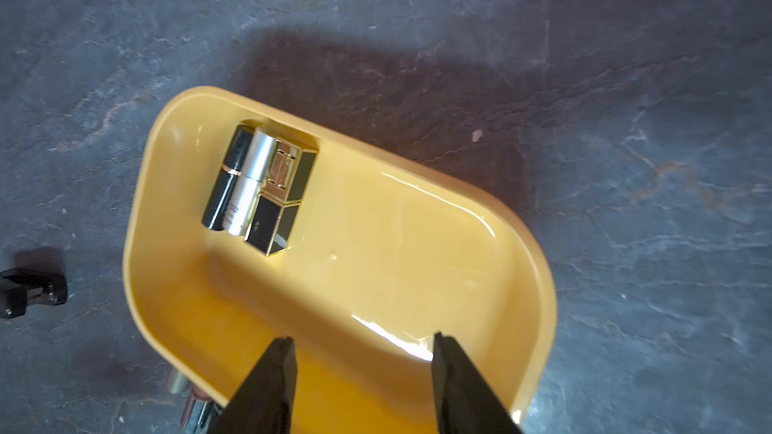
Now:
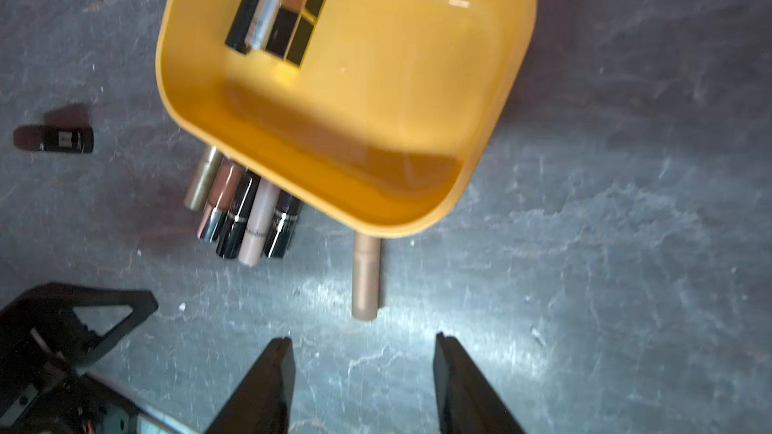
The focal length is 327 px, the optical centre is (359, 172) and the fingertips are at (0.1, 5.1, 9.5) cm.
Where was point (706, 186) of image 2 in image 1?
out of view
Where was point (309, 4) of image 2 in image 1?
[292, 194]
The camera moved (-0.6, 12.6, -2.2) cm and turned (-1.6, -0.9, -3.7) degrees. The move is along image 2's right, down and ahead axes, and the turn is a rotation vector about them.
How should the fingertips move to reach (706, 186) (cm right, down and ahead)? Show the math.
Match in image 1: out of view, so can't triangulate
Depth ≈ 18.3 cm
Right of the camera = (x − centre x) × depth / focal length = (706 − 359) × 18.3 / 327 = 19.4 cm
Down from the camera = (y − centre y) × depth / focal length = (186 − 172) × 18.3 / 327 = 0.8 cm
From the fingertips = (right, down, depth) − fingertips = (19.4, 0.8, 18.3) − (0.1, 5.1, 9.5) = (19.3, -4.3, 8.8) cm
Would closing now pinch that exact spot? no
